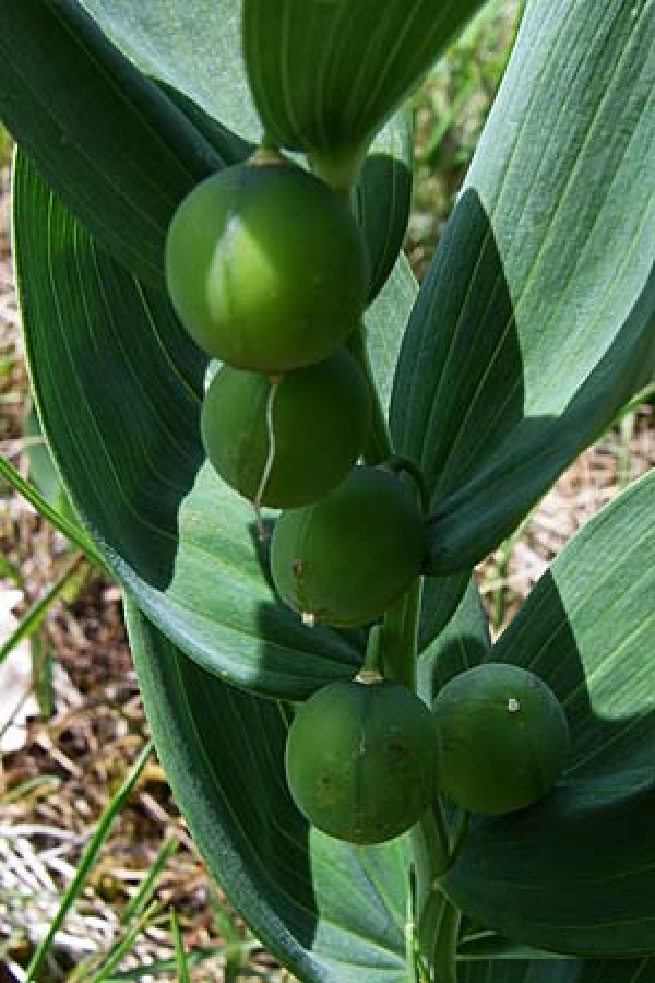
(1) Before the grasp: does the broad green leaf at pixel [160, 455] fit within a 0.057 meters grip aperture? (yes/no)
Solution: Yes.
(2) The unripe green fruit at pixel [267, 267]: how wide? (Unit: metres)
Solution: Approx. 0.011 meters.
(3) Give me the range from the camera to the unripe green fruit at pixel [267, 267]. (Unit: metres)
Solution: Approx. 0.127 meters.
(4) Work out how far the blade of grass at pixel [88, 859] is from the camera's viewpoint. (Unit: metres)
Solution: Approx. 0.203 meters.
